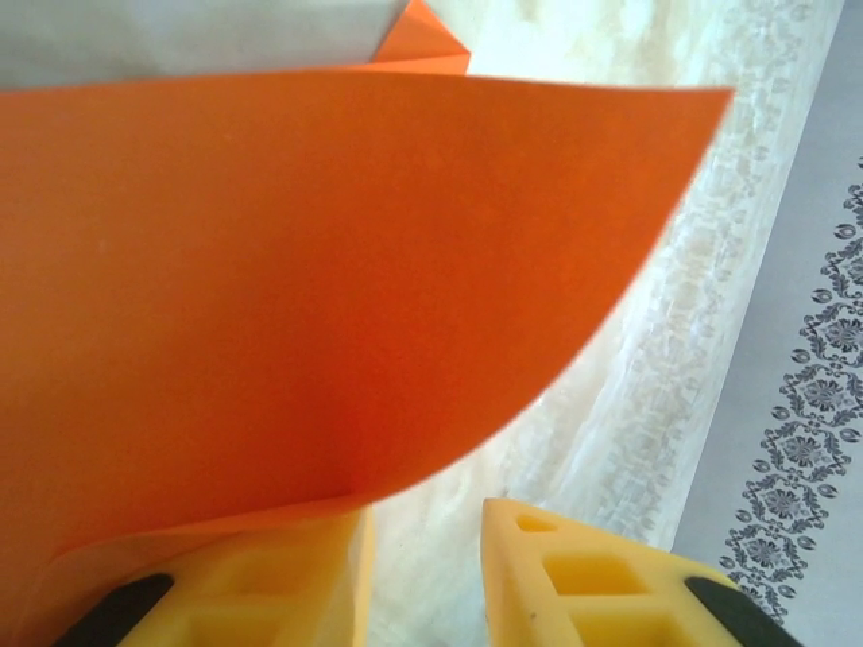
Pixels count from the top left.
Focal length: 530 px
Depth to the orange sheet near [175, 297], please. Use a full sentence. The orange sheet near [175, 297] lies at roughly 6 cm from the camera.
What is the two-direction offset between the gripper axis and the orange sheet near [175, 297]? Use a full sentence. Getting the TCP in line with the orange sheet near [175, 297] takes 3 cm to the left and 5 cm up.
